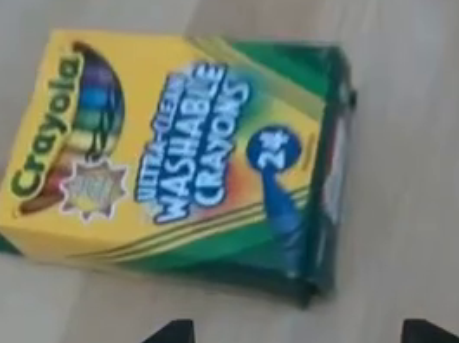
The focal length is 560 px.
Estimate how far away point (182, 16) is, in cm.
21.2
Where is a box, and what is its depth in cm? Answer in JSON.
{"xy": [174, 174], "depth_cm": 16.4}
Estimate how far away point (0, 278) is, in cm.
19.8
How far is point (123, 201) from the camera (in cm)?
16.4
